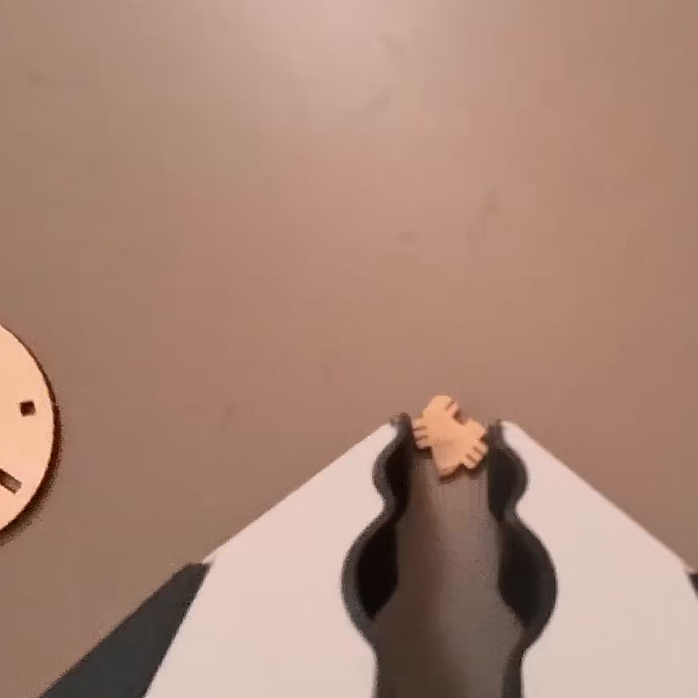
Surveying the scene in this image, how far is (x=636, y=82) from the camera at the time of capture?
16.4 cm

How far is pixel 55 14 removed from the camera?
0.605ft

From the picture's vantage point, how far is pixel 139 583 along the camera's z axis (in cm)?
15.7

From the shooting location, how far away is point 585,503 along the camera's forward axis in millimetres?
101

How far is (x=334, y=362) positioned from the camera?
16.1 centimetres

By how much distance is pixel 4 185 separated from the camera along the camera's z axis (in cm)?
17.8

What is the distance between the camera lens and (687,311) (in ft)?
0.50

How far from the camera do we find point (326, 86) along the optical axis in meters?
0.17

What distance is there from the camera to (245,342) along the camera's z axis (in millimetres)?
164
